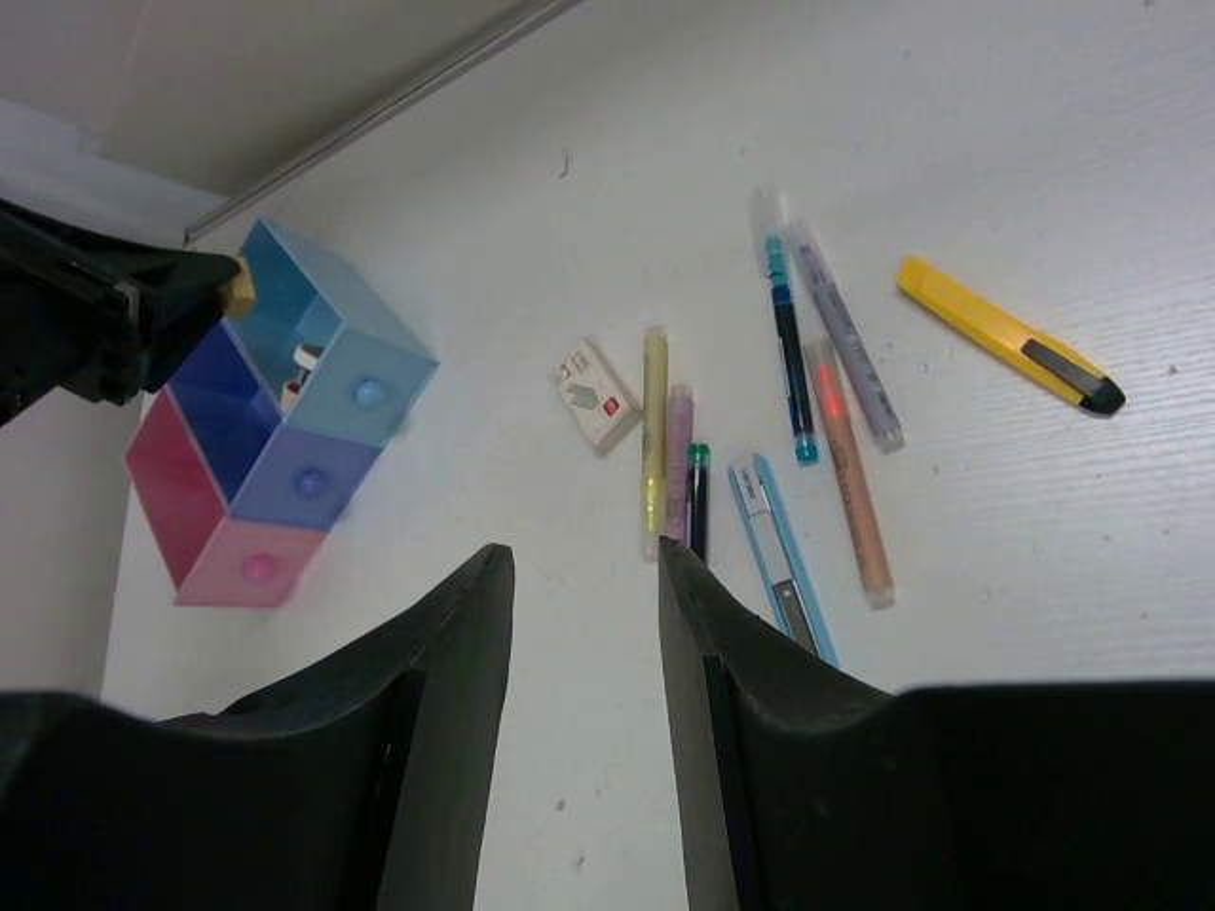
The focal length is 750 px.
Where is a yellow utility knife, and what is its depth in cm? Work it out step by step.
Location: (1028, 350)
Edges: (901, 267), (1118, 407)
Span in the image = √((1118 - 901)² + (407 - 267)²) = 258 px
Real span ≈ 10.0 cm
Distance = focal length · real span / span in the image = 750 · 10.0 / 258 = 29.1 cm
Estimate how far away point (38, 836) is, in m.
0.032
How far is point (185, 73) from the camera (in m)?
0.628
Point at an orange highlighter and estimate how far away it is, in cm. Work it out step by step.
Location: (824, 374)
Edges: (816, 339), (884, 606)
Span in the image = √((884 - 816)² + (606 - 339)²) = 276 px
Real span ≈ 12.0 cm
Distance = focal length · real span / span in the image = 750 · 12.0 / 276 = 32.6 cm
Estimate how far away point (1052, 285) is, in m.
0.292
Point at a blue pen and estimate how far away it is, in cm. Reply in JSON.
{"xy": [766, 207], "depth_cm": 37.5}
